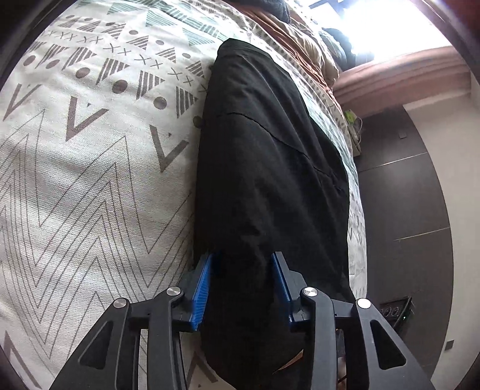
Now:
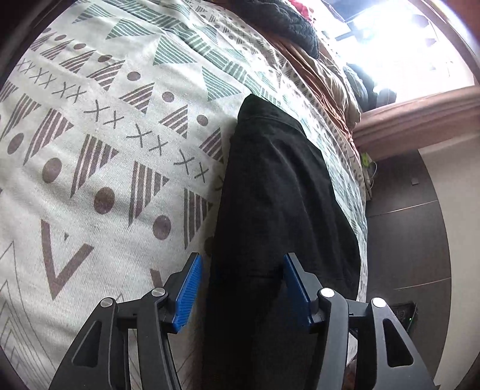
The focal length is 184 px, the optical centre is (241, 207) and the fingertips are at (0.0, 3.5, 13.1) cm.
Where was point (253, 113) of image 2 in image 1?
[230, 46]
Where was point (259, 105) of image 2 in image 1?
[234, 42]
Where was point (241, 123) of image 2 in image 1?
[220, 54]
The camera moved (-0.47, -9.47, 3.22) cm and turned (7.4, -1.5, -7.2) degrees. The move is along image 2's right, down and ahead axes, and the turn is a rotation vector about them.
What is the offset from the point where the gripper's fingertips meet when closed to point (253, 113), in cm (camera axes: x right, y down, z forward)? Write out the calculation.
Match in image 1: (230, 46)
Lens distortion: too large to triangulate
Estimated depth ≈ 17.0 cm
Right of the camera ≈ 1.3 cm
Down from the camera ≈ -9.6 cm
Offset = (right, down, depth) − fingertips = (1.3, -9.6, 17.0) − (0.0, 3.5, 13.1) = (1.3, -13.1, 3.9) cm
Would closing now pinch that exact spot? no
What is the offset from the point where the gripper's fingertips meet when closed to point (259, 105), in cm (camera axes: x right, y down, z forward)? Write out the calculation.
Match in image 1: (234, 42)
Lens distortion: too large to triangulate
Estimated depth ≈ 17.6 cm
Right of the camera ≈ 1.9 cm
Down from the camera ≈ -11.0 cm
Offset = (right, down, depth) − fingertips = (1.9, -11.0, 17.6) − (0.0, 3.5, 13.1) = (1.9, -14.5, 4.5) cm
Would closing now pinch that exact spot? no
